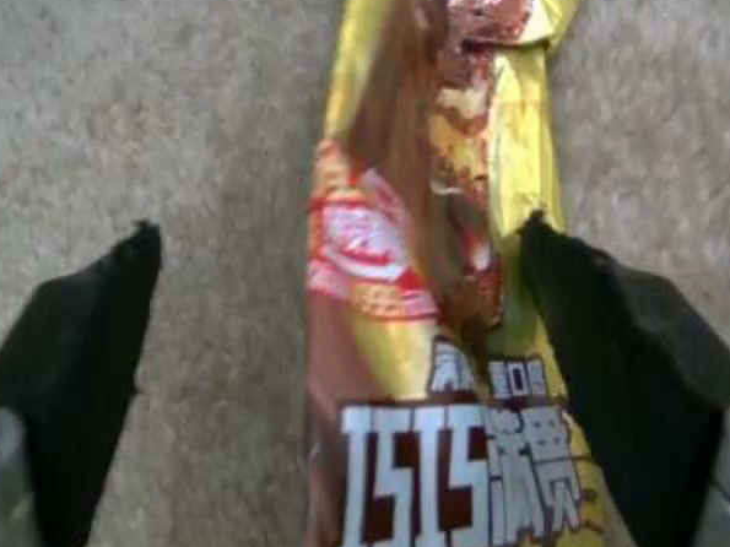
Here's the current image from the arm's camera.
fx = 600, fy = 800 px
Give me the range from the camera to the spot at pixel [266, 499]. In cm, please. Approx. 13.2 cm.
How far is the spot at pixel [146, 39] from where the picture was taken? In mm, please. Approx. 170 mm.
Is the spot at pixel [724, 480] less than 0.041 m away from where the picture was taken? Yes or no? No.
